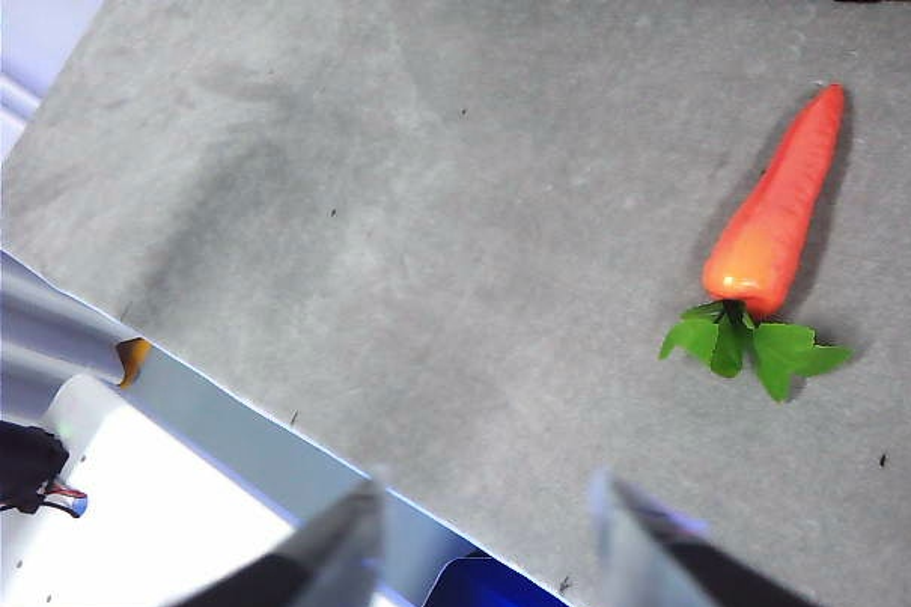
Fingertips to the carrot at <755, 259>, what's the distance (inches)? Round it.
Roughly 10 in.

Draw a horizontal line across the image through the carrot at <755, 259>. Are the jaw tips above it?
No.

